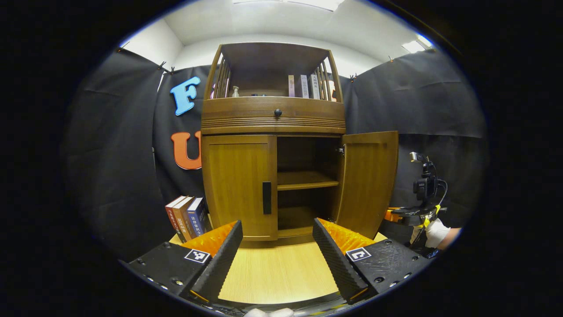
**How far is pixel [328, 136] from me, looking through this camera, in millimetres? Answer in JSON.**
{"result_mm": 506}

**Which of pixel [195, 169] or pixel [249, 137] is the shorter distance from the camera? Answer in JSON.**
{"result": "pixel [249, 137]"}

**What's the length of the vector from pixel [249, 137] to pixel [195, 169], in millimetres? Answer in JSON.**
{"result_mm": 627}

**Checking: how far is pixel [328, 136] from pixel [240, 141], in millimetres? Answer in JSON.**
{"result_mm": 324}

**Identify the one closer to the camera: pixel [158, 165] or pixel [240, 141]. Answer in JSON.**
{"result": "pixel [240, 141]"}

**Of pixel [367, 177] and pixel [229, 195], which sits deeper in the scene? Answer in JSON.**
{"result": "pixel [229, 195]"}

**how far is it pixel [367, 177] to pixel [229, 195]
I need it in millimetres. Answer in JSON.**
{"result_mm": 484}

